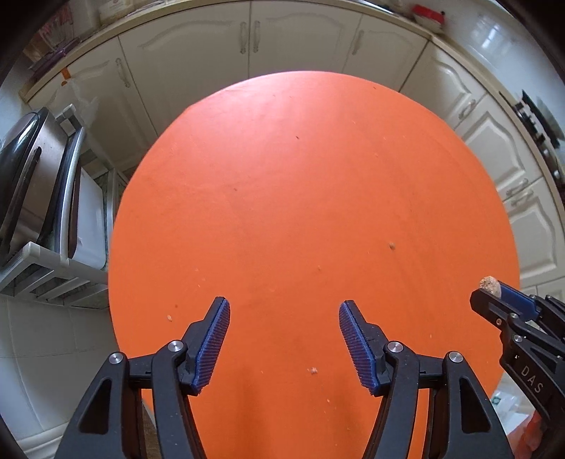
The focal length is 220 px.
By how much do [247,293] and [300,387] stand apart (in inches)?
3.42

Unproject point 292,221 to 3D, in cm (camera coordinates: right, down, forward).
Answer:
(0.8, -2.0, 18.9)

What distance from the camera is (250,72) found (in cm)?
65.4

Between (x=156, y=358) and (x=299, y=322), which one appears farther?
(x=299, y=322)

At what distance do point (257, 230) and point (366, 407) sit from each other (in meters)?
0.184

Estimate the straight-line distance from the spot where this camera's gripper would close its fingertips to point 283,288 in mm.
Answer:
41

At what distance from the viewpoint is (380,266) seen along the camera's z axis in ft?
0.610

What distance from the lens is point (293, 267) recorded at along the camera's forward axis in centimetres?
17.8

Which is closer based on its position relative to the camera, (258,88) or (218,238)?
(218,238)

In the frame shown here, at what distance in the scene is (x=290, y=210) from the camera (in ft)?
0.631

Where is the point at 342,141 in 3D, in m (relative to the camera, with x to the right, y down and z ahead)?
(0.066, -0.117, 0.226)

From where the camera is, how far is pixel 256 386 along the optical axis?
0.482 ft

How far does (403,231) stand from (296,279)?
0.119 meters

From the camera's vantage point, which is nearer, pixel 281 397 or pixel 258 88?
pixel 281 397

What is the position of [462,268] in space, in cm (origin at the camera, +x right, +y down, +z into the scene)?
(20.8, 2.7, 19.7)

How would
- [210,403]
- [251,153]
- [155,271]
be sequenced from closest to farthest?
[210,403], [155,271], [251,153]

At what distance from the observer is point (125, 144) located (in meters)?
0.748

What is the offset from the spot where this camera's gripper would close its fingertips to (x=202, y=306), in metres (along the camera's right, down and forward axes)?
(-0.063, 0.013, 0.031)

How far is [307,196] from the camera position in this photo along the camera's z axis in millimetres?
198

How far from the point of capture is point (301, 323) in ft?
0.540

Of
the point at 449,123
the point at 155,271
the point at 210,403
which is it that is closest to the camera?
the point at 210,403

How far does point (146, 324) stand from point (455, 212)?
35.5 centimetres

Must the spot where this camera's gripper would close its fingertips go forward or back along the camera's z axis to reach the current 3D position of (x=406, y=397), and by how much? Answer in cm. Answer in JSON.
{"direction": "back", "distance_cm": 8.2}

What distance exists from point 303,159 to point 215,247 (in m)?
0.120

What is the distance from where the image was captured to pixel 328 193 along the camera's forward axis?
0.202 metres

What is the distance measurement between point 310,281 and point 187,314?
0.102 m

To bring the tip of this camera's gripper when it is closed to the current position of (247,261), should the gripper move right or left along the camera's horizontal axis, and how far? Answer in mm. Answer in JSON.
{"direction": "left", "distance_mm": 29}
